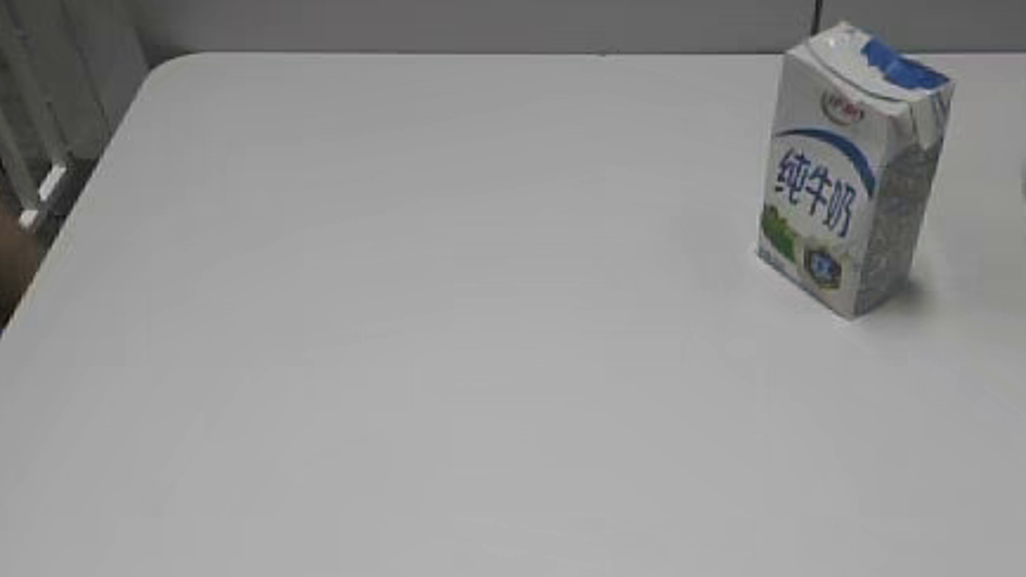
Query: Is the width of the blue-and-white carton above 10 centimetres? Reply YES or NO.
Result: NO.
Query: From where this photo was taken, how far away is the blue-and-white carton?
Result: 46.1 centimetres.
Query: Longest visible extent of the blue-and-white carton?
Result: 11.2 centimetres.
